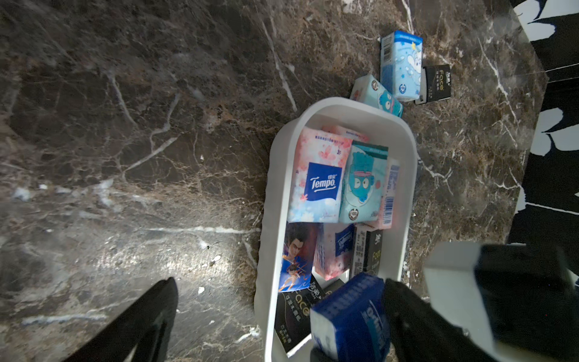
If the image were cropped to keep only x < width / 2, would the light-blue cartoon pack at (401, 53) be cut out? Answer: Yes
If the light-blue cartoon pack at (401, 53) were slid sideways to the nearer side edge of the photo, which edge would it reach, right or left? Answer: Right
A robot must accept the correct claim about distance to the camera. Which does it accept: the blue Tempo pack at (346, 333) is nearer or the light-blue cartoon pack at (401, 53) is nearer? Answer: The blue Tempo pack is nearer
